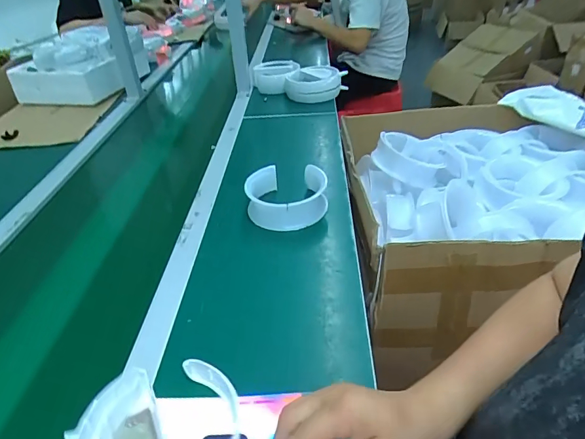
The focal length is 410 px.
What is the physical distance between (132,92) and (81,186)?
0.43 m

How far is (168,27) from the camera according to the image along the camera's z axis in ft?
6.46

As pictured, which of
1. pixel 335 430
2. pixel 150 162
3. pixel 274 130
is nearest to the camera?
pixel 335 430

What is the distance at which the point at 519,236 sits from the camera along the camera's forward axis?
2.097 ft

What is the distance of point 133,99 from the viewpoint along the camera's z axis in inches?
49.39

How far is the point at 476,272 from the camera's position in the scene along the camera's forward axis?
0.59 meters

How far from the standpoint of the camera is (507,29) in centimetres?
221.4

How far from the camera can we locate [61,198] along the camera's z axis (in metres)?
1.47

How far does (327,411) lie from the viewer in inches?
12.11

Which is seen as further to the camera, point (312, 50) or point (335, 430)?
point (312, 50)

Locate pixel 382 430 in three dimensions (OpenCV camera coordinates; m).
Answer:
(0.065, 0.154, 0.297)

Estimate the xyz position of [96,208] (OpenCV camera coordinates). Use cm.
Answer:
(-75.2, -4.4, 156.0)

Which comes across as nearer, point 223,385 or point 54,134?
point 223,385

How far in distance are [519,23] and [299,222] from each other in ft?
7.61

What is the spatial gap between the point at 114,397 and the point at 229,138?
685 mm

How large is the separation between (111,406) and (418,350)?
0.47 meters

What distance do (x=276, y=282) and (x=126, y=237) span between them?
1.31 metres

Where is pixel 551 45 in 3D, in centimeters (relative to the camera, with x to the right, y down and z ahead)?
(143.2, -96.0, 224.6)

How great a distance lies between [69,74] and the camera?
3.919 feet

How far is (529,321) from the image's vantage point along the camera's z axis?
0.38 metres

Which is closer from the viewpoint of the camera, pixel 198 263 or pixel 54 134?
pixel 198 263

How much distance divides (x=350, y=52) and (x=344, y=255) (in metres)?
1.30

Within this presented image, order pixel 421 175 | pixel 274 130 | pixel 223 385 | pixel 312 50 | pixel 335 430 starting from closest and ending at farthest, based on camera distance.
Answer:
pixel 335 430, pixel 223 385, pixel 421 175, pixel 274 130, pixel 312 50
